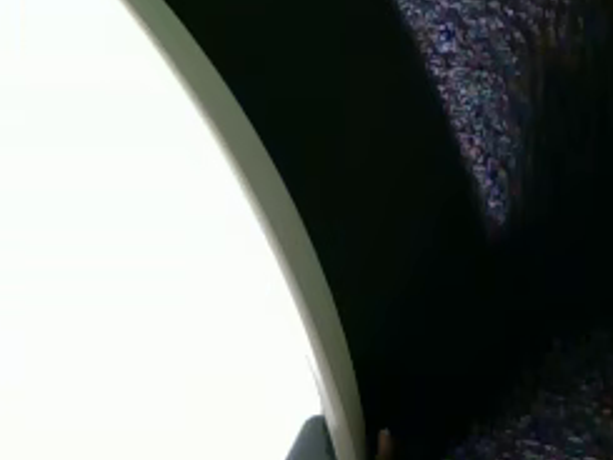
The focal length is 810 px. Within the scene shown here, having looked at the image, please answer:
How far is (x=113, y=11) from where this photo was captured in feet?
0.287

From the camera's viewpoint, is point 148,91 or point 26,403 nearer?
point 148,91

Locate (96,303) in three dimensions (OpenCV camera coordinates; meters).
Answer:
(-0.027, 0.009, 0.106)

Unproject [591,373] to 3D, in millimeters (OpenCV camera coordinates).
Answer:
(30, 15, 86)

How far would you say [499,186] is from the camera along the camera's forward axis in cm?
8.2

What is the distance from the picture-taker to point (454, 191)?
0.084 metres

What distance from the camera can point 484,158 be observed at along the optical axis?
82 mm

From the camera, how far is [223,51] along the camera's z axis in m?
0.087

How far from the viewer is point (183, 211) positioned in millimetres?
94

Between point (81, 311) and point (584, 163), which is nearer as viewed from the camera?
point (584, 163)

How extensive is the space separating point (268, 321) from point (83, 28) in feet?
0.129

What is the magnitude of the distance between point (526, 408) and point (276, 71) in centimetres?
4.6

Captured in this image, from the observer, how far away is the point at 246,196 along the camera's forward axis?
86 mm

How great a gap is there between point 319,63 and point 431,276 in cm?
2.6

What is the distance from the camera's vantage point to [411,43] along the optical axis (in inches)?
3.14

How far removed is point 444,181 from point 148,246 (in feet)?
0.121

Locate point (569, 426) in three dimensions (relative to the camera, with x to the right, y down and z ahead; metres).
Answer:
(0.029, 0.021, 0.089)

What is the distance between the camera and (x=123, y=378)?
10.8 centimetres
